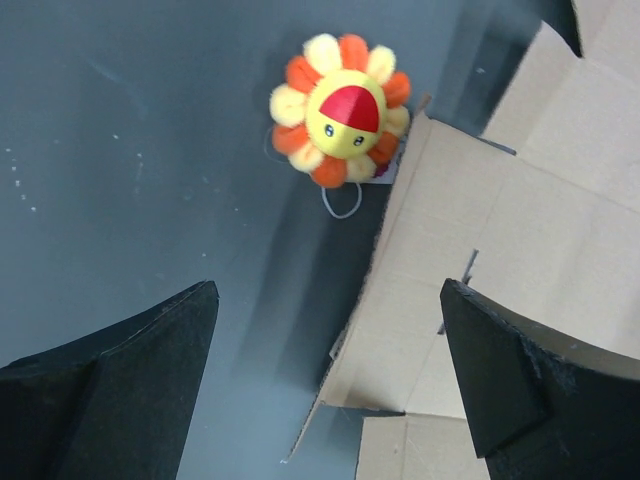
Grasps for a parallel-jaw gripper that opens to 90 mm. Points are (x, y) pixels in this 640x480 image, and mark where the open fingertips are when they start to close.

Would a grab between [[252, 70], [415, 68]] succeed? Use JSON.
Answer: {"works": true}

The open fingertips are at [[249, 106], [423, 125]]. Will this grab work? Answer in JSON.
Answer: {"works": true}

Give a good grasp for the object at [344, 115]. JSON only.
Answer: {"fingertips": [[342, 17], [346, 205]]}

